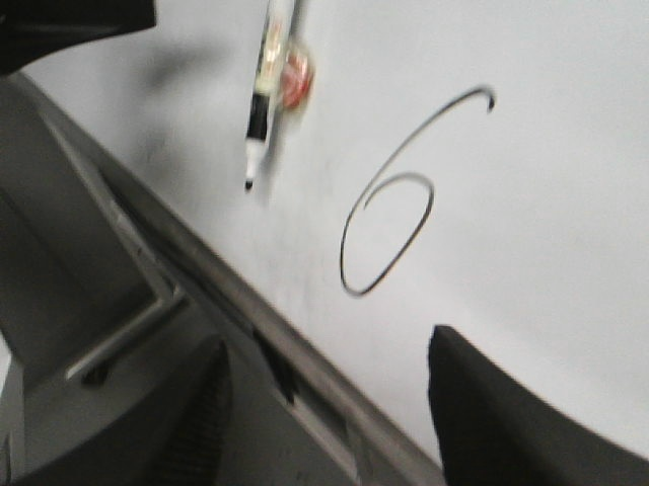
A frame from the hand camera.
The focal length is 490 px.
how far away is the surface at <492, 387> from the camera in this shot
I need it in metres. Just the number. 0.085
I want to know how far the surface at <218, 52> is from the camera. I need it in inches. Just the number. 14.6
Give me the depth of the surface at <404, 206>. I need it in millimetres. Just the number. 271
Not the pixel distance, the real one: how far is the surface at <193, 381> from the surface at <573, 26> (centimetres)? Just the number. 21.1
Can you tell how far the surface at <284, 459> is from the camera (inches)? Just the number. 48.2
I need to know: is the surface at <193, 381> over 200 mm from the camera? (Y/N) N
